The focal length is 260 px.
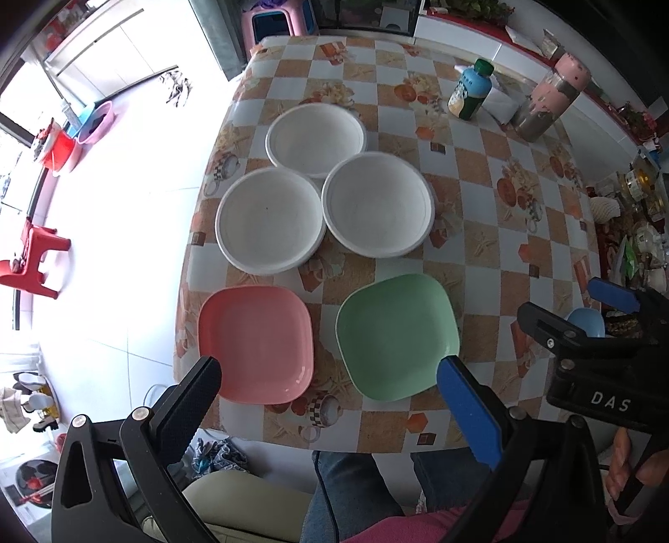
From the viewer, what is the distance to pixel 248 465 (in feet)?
2.486

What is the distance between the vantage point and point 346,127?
306mm

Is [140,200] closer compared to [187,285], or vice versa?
[187,285]

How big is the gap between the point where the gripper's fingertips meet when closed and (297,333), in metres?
0.179

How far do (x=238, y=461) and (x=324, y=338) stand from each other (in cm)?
79.5

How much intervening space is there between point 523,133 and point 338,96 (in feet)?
1.206

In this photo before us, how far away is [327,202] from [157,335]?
930 mm

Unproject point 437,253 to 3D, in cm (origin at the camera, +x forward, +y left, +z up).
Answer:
(31.8, -14.2, 4.2)

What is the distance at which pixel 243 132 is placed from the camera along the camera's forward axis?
0.336m

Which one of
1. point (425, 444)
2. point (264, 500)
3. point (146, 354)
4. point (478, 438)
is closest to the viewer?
point (478, 438)

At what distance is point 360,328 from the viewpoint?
301mm

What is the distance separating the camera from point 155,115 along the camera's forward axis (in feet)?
3.180

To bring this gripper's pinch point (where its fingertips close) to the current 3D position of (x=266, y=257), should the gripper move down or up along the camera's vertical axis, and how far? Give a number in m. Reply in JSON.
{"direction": "up", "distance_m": 0.069}

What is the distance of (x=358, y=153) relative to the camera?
0.919 feet

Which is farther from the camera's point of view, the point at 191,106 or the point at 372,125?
the point at 191,106

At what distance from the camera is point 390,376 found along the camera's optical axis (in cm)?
29.7

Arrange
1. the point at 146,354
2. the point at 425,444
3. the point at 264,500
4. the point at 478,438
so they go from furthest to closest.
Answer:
the point at 146,354 → the point at 264,500 → the point at 425,444 → the point at 478,438

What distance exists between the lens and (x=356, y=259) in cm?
32.0

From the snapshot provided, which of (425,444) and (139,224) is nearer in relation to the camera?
(425,444)

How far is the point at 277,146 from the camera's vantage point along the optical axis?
298 millimetres

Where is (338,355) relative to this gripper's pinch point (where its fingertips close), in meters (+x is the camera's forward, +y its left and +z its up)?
(0.176, -0.010, -0.051)

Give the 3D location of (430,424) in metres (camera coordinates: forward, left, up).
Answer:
(0.293, -0.137, -0.188)

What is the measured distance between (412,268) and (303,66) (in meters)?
0.430

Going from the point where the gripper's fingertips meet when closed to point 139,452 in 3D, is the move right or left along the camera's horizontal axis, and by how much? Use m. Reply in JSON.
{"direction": "left", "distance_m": 0.055}

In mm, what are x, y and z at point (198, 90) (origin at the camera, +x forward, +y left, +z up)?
(974, 730, 1082)

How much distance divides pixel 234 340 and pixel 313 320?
0.104 metres

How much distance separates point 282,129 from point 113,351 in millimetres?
1184
